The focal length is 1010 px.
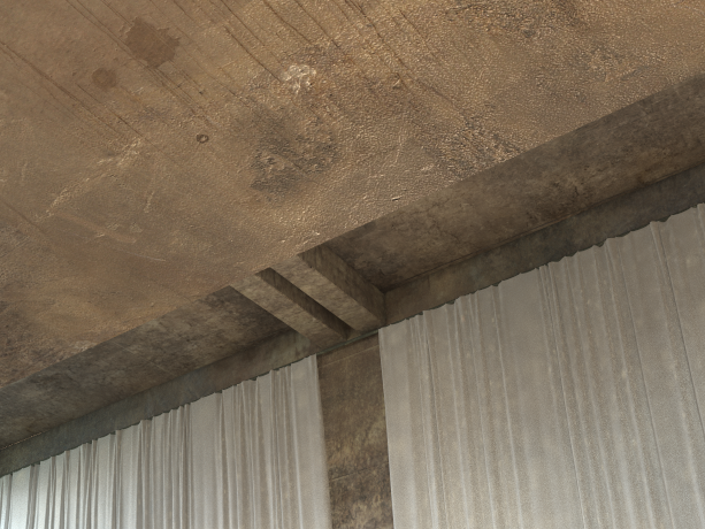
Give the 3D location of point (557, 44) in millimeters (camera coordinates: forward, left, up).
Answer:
(3625, -694, 728)

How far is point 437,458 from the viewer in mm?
12973

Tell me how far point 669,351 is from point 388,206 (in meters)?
8.46

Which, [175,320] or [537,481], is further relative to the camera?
[175,320]

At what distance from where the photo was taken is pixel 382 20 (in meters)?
3.50

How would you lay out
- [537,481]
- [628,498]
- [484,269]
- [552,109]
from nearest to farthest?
1. [552,109]
2. [628,498]
3. [537,481]
4. [484,269]

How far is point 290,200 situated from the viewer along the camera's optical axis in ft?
13.8

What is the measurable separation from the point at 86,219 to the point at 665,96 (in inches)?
362

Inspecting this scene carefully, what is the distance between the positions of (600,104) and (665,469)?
8.27 m

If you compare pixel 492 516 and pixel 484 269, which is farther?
pixel 484 269

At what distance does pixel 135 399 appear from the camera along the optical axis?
17069mm

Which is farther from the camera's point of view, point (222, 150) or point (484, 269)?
point (484, 269)

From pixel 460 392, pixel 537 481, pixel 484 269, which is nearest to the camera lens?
pixel 537 481

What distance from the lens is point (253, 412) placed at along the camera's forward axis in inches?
597

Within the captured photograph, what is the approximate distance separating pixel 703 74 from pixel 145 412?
9.97 metres

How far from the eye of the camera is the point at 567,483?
38.6ft

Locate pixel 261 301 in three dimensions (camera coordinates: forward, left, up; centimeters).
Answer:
(1400, 124, -52)

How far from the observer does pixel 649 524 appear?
1100 centimetres

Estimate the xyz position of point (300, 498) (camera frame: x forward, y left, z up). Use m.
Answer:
(13.89, 0.73, -3.25)

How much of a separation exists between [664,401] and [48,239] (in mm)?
8908

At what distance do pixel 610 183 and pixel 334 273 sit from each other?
3.75 metres

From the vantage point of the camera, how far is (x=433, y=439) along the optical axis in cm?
1307

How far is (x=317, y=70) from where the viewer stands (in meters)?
3.66
